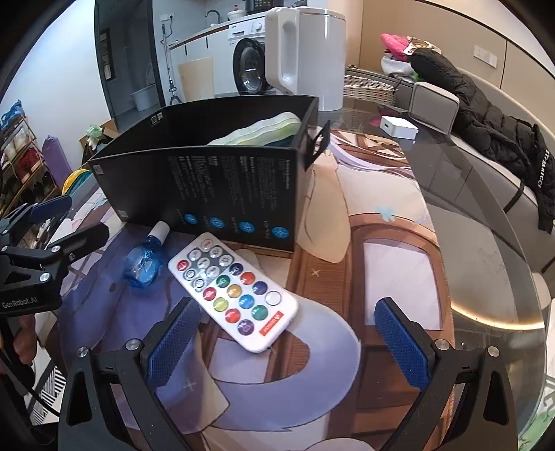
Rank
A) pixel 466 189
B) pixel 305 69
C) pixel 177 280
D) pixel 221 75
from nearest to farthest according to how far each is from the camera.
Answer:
pixel 177 280, pixel 466 189, pixel 305 69, pixel 221 75

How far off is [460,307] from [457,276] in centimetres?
2.7

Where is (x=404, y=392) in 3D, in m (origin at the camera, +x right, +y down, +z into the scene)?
(0.064, 0.083, 0.081)

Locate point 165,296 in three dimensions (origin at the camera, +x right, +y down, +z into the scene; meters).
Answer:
(-0.080, 0.037, 0.119)

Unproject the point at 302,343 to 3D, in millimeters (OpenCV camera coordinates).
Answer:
(8, 55, 104)

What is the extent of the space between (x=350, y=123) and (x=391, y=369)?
34.9 cm

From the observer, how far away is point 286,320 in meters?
0.11

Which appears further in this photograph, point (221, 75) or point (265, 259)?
point (221, 75)

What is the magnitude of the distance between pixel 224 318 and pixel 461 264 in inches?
7.20

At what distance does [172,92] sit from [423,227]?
265.4 cm

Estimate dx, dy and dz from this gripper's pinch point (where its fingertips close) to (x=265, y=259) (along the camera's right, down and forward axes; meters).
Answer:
(-0.015, -0.024, 0.009)

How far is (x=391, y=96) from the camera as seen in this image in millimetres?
755

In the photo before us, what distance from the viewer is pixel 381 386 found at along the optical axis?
8.5cm

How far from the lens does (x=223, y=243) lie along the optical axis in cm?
14.7

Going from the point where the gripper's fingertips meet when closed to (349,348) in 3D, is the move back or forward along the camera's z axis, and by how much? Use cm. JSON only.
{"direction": "back", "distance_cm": 2.8}

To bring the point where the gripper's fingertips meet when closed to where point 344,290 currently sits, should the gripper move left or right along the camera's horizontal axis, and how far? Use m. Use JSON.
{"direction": "right", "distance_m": 0.034}

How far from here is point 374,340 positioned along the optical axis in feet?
0.34

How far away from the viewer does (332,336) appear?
0.11m

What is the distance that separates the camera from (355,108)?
382 mm

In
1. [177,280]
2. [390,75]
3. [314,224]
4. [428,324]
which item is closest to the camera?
[428,324]

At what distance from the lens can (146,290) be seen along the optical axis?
120 mm

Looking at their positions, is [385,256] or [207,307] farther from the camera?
[385,256]

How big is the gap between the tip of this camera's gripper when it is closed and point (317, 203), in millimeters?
82

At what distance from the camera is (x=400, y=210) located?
170 mm

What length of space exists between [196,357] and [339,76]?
0.47 m

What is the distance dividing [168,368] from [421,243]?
18.3 centimetres

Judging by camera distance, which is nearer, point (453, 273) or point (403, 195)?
point (453, 273)
